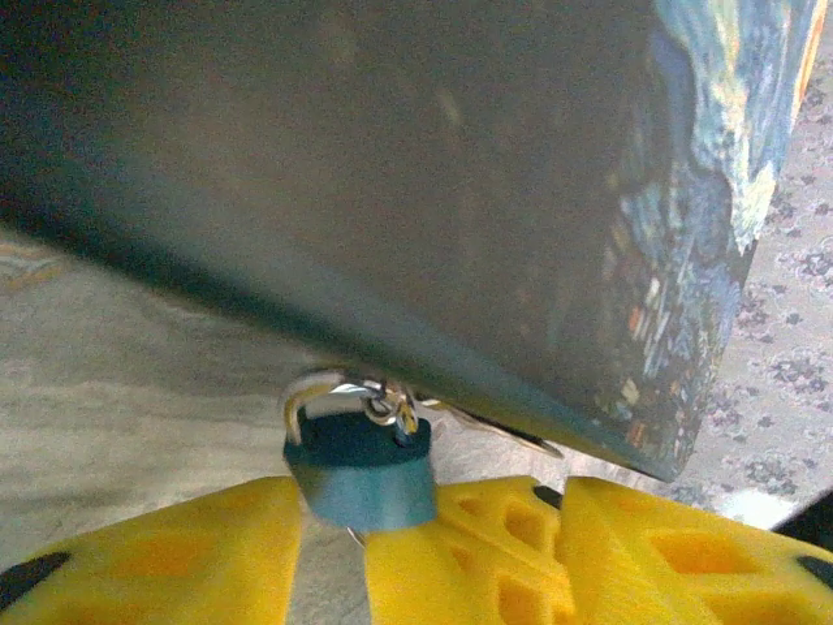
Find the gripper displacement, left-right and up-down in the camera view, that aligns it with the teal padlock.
0.5 inches to the left, then 0.1 inches up

